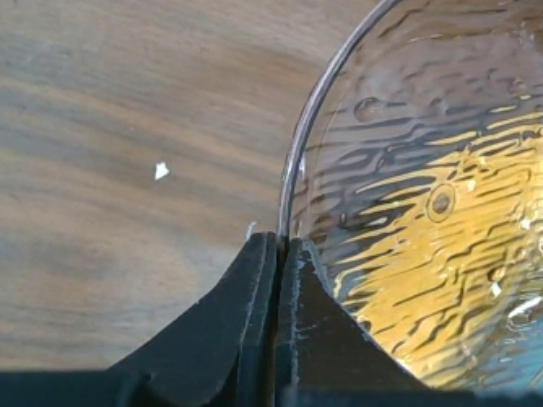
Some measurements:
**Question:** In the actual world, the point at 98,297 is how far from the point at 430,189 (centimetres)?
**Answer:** roughly 16.1 centimeters

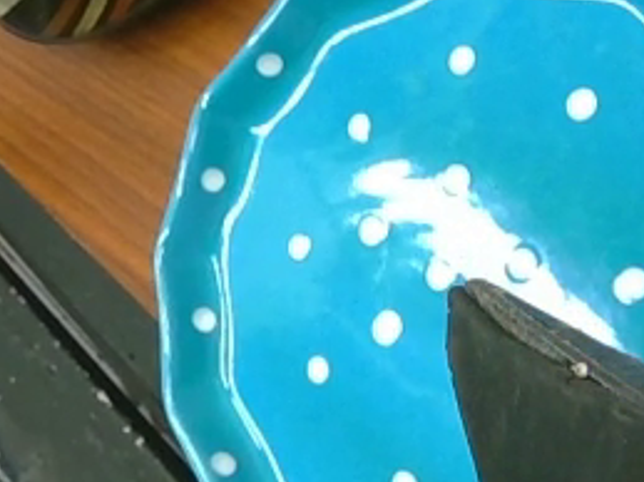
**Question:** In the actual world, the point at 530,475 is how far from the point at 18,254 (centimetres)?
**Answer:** roughly 33.0 centimeters

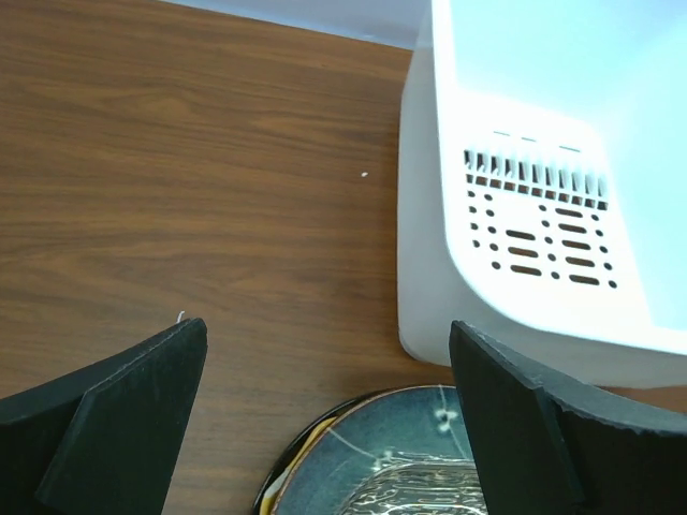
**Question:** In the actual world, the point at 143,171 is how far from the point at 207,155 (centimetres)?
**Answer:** roughly 5.7 centimeters

